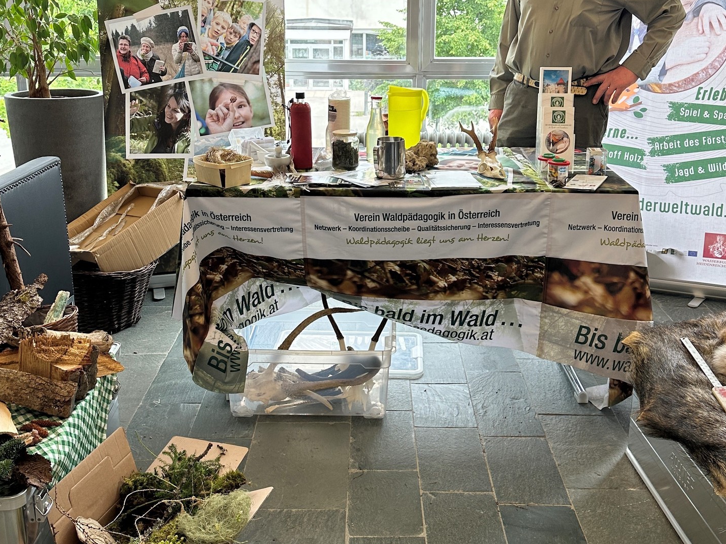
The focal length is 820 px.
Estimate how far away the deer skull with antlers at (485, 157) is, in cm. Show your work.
Edges: (496, 122), (505, 180)
Physical size ≈ 18.9 cm
Size in the image = sqrt((505 - 496)^2 + (180 - 122)^2) = 59 px
Depth = focal length * physical size / size in the image = 820 * 18.9 / 59 = 262.7 cm
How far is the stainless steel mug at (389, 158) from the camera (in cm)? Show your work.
Edges: (389, 135), (390, 180)
Physical size ≈ 13.4 cm
Size in the image = sqrt((390 - 389)^2 + (180 - 135)^2) = 45 px
Depth = focal length * physical size / size in the image = 820 * 13.4 / 45 = 244.2 cm
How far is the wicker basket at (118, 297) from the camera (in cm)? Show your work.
Edges: (72, 272), (153, 272)
Physical size ≈ 33.4 cm
Size in the image = 153 - 72 = 81 px
Depth = focal length * physical size / size in the image = 820 * 33.4 / 81 = 338.1 cm
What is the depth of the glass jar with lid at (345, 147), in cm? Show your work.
Edges: (345, 130), (345, 170)
Physical size ≈ 12.6 cm
Size in the image = 170 - 130 = 40 px
Depth = focal length * physical size / size in the image = 820 * 12.6 / 40 = 258.3 cm
